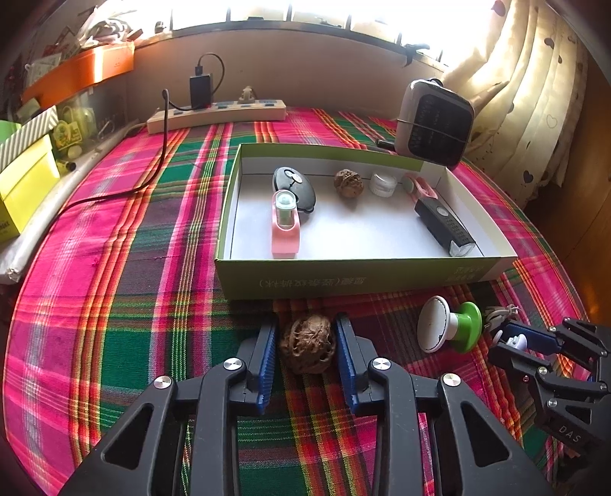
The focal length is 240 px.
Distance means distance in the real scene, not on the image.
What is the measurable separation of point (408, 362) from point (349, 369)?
0.215ft

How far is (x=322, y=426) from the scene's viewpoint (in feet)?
0.310

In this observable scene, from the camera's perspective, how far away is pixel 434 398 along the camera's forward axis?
6.2cm

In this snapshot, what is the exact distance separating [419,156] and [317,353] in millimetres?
317

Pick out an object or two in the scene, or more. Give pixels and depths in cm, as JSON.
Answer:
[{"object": "wrinkled brown walnut", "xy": [307, 347], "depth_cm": 9.6}, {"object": "green box", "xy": [354, 280], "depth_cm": 12.9}, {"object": "plaid desk", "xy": [114, 267], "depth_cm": 13.4}]

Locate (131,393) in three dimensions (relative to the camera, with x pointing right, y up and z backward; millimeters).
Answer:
(-94, -73, -86)

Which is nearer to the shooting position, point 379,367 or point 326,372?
point 379,367

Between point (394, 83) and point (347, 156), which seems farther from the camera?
point (394, 83)

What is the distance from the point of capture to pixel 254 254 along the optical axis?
0.511 feet

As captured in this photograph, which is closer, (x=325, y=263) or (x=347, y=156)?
(x=325, y=263)

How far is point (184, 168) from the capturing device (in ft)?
0.740

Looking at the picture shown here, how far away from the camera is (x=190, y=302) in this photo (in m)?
0.129

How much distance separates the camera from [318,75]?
425 mm

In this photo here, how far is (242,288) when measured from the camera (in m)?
0.122

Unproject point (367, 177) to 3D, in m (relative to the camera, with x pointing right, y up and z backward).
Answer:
(0.067, 0.089, -0.239)

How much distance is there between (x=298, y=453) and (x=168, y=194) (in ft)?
0.747

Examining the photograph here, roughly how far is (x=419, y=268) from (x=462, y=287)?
7.2cm

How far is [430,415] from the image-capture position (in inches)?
2.42
